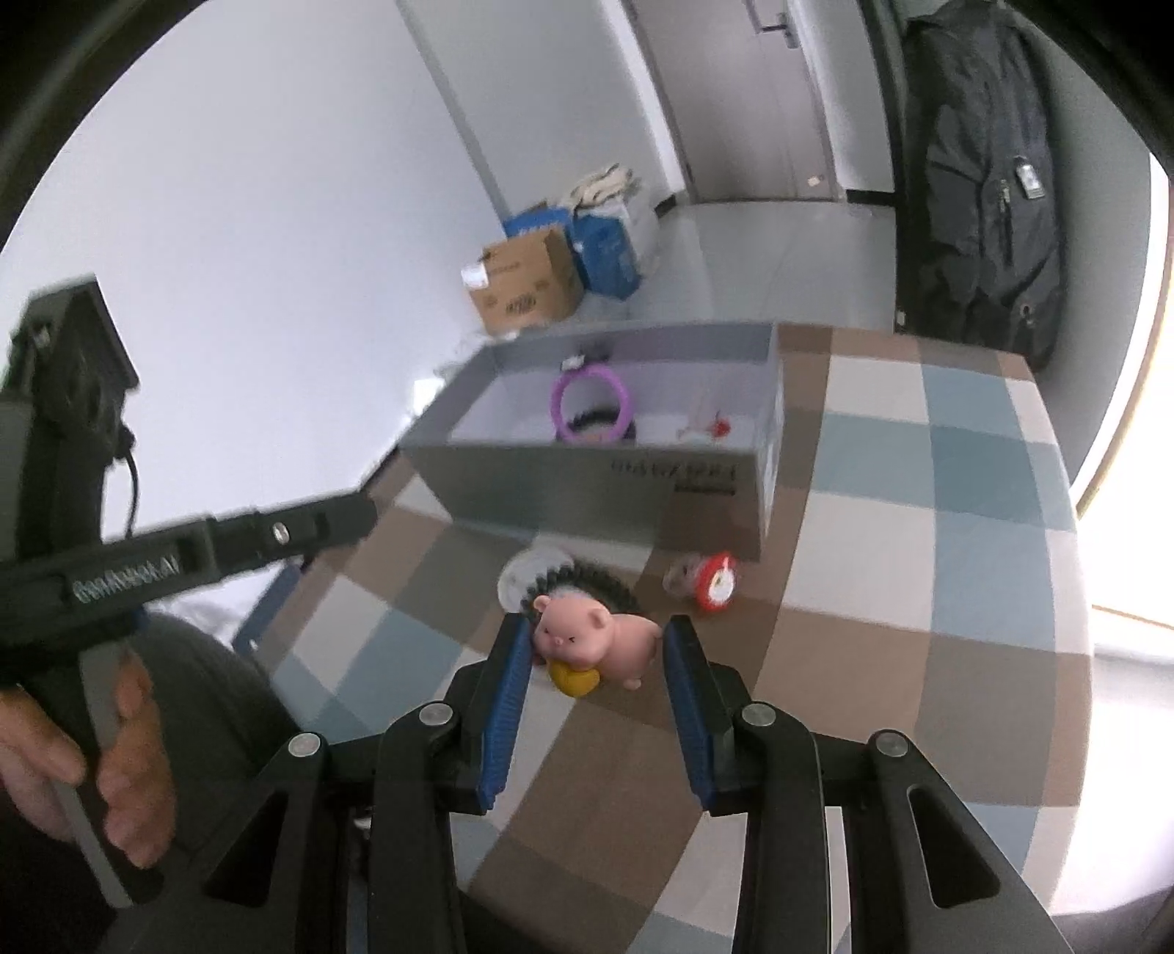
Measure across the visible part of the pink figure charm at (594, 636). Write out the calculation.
Real size ≈ 1.8 cm
Edges: (589, 670), (600, 602)
Size in pixels = √((600 − 589)² + (670 − 602)²) = 69 px
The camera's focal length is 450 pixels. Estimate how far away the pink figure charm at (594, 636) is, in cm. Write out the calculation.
Distance from the camera = focal length × real size / size in pixels = 450 × 1.8 / 69 = 11.7 cm
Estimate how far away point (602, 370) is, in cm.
23.3
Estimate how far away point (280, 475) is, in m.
0.834
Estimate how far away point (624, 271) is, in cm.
132.3
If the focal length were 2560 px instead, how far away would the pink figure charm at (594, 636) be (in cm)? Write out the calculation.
Distance from the camera = focal length × real size / size in pixels = 2560 × 1.8 / 69 = 66.8 cm
